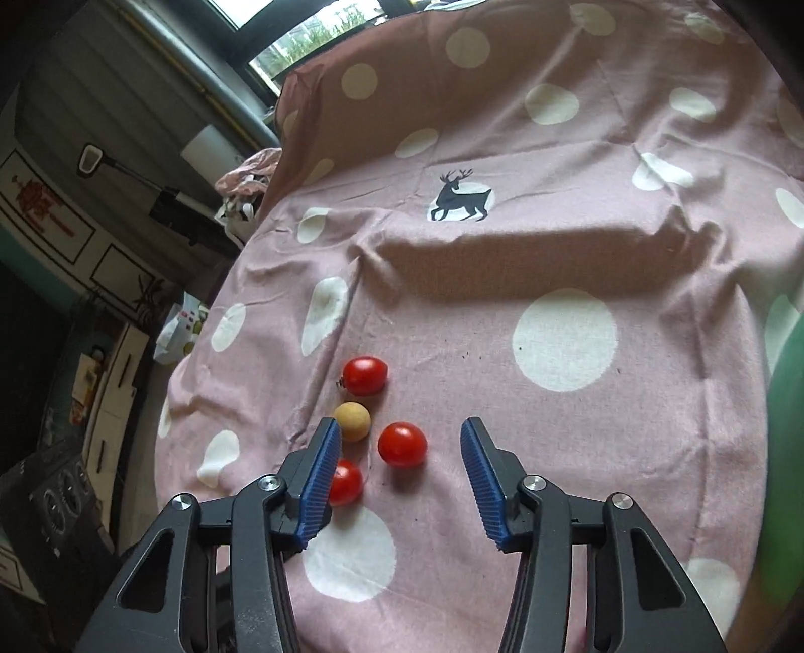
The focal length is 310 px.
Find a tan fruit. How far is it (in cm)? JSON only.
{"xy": [353, 418], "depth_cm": 19.4}
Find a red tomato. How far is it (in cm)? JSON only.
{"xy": [403, 443], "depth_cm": 16.7}
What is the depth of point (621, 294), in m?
0.161
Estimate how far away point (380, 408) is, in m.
0.210
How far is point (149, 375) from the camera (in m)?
1.528
